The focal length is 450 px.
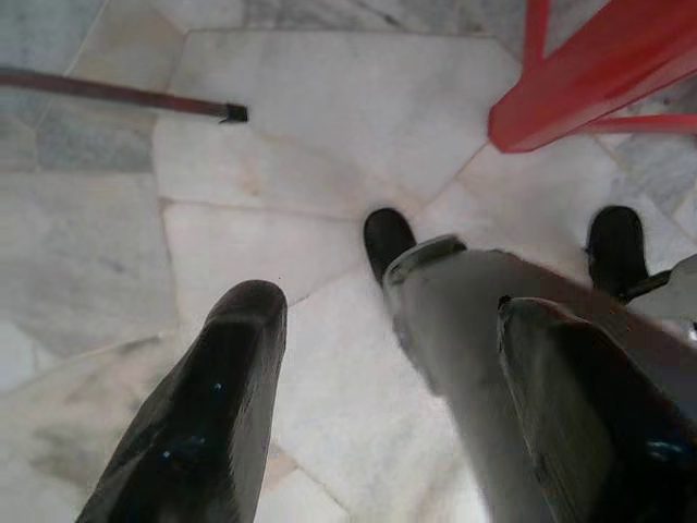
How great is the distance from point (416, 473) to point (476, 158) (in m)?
0.477

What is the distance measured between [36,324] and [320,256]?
0.446 meters

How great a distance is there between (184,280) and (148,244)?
74mm

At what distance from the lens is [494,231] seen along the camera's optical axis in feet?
2.062

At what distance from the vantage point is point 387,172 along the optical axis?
622 millimetres

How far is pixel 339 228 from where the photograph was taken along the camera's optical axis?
633mm

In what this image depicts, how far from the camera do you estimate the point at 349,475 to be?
26.61 inches

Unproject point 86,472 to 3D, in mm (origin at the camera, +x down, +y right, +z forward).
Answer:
(337, -424, 692)

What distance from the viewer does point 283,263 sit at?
641mm

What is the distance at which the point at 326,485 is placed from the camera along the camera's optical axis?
26.74 inches

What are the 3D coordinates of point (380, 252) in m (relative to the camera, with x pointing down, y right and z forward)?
(-0.010, 0.035, 0.605)

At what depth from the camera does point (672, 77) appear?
13.40 inches

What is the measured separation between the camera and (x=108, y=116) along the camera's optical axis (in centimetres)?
62.1

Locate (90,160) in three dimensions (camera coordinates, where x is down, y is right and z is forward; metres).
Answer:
(-0.141, -0.379, 0.629)

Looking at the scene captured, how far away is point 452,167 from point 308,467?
0.498 m

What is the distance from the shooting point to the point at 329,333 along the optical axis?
0.651 metres

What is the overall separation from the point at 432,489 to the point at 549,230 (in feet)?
1.403

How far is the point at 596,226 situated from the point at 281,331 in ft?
2.080
